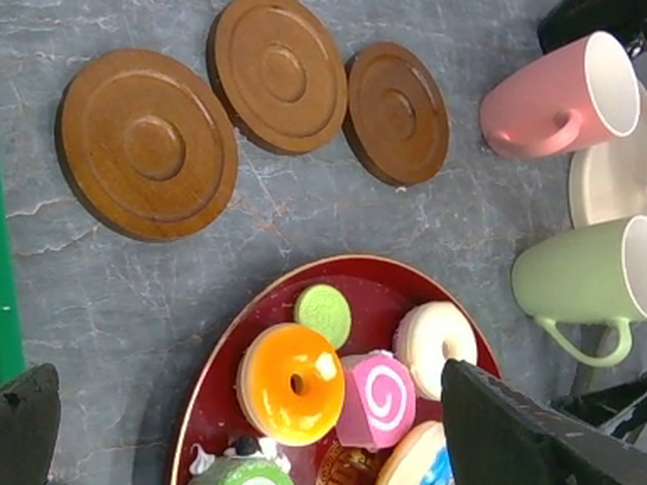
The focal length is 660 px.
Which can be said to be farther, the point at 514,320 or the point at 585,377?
the point at 585,377

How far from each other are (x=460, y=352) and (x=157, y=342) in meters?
0.22

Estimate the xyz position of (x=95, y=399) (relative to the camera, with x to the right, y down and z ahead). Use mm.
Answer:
(-118, 81, 328)

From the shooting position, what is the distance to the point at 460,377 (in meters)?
0.14

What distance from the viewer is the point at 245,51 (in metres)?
0.43

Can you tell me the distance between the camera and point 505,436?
0.365 ft

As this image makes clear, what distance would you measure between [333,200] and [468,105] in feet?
0.64

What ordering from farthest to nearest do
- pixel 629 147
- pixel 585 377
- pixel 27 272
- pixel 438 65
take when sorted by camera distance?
pixel 629 147 > pixel 585 377 > pixel 438 65 > pixel 27 272

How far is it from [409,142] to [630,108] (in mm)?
186

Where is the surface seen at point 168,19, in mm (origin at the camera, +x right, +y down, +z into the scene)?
(-95, -135, 403)

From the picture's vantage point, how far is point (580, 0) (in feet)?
2.14

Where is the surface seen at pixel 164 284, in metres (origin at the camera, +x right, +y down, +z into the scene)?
(-0.090, 0.024, 0.367)

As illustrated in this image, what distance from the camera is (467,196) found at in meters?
0.57

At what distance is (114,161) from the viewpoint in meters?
0.35

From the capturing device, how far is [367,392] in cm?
40.2

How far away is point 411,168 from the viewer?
1.682ft

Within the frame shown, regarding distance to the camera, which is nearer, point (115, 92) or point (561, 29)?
point (115, 92)

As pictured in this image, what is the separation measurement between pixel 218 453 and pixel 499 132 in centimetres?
36.3

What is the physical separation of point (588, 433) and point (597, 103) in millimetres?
483

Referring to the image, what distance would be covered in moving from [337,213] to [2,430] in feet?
1.20

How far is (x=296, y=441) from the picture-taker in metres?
0.37

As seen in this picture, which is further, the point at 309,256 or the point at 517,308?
the point at 517,308

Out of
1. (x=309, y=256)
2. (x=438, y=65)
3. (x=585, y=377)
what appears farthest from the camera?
(x=585, y=377)
